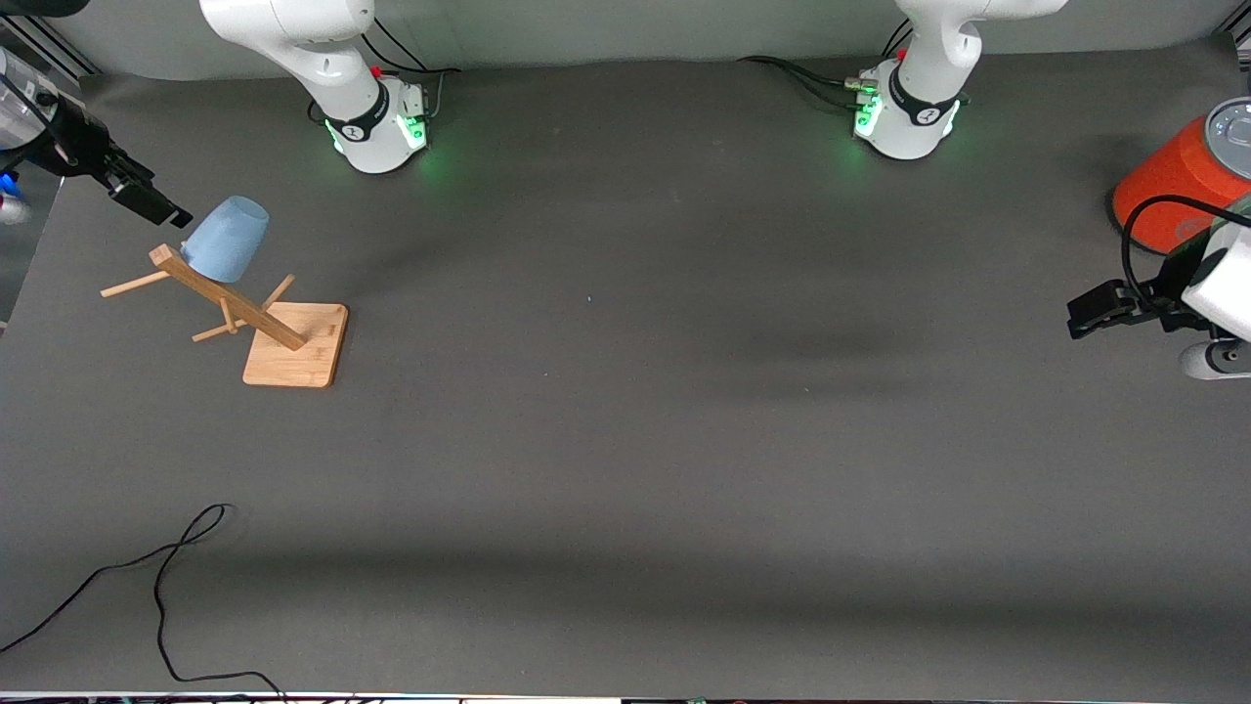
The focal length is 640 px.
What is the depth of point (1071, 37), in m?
1.282
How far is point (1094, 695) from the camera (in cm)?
90.0
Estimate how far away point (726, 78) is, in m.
1.303
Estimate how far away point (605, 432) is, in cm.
106.9
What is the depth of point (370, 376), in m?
1.116
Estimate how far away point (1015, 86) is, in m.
1.276
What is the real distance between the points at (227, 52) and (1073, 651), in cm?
187.7
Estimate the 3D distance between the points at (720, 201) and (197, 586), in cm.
109.5
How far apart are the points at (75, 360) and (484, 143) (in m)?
0.846
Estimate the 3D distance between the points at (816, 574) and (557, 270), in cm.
67.6
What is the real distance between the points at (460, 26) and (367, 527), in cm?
96.8
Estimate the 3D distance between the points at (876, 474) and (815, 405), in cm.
14.3
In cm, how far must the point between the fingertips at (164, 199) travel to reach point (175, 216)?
6.3
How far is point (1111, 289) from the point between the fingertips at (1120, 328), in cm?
11.7
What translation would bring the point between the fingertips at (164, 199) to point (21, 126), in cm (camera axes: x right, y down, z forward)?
1.1, -2.1, -19.8
